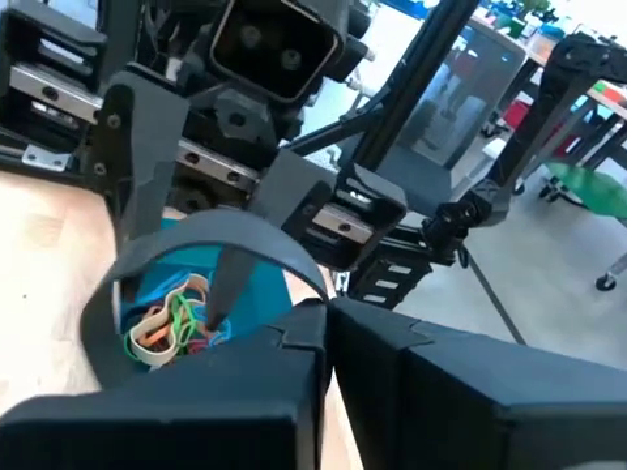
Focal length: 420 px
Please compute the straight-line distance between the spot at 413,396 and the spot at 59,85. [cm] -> 17 centimetres.
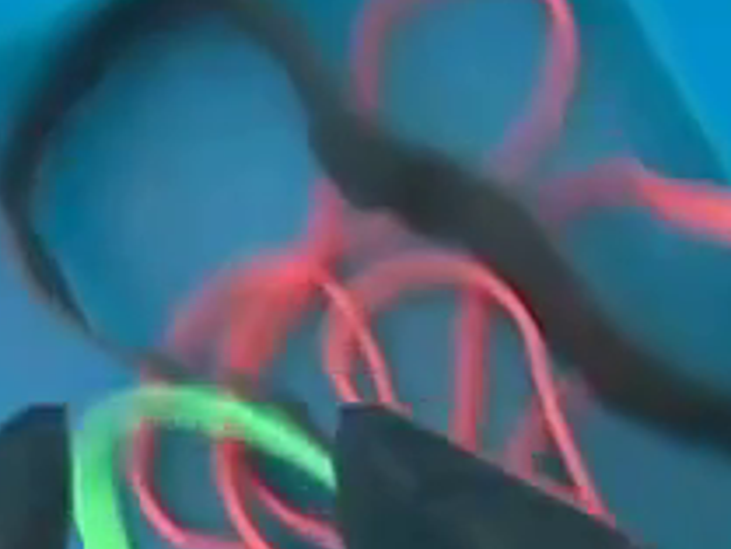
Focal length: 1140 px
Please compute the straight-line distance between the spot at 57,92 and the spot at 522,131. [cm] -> 8 centimetres.
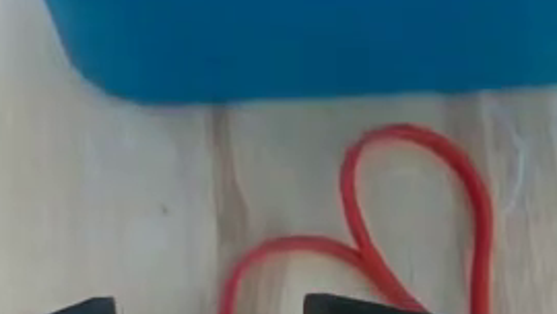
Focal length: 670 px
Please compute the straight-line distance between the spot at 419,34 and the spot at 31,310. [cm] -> 8 centimetres.
